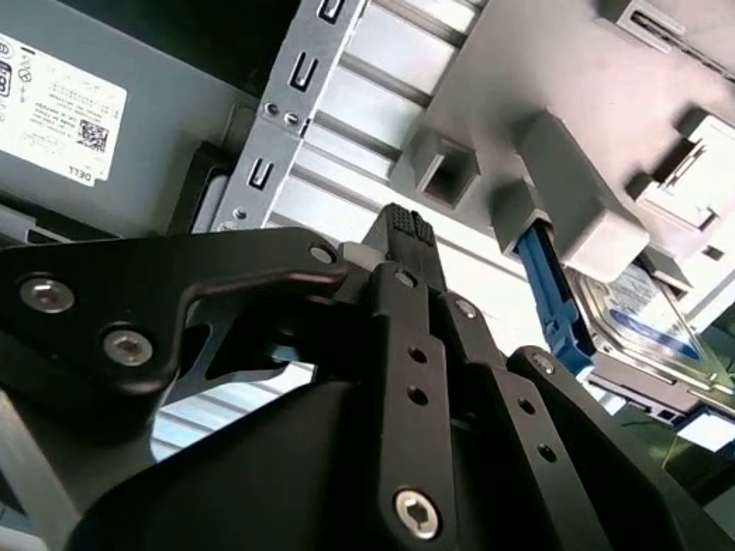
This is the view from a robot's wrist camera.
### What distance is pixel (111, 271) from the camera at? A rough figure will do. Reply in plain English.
Judging by eye, pixel (111, 271) is 8 cm from the camera.

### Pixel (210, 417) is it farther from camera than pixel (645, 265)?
Yes.

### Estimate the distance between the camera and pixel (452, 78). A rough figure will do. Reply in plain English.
The camera sees pixel (452, 78) at a depth of 33 cm.

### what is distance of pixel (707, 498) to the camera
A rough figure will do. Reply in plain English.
Pixel (707, 498) is at a depth of 181 cm.

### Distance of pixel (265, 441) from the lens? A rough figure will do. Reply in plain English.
In camera coordinates, pixel (265, 441) has a depth of 7 cm.

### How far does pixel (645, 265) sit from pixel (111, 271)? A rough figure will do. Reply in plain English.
A straight line from pixel (111, 271) to pixel (645, 265) would be 36 cm long.

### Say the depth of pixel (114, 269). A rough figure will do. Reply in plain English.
Judging by eye, pixel (114, 269) is 8 cm from the camera.

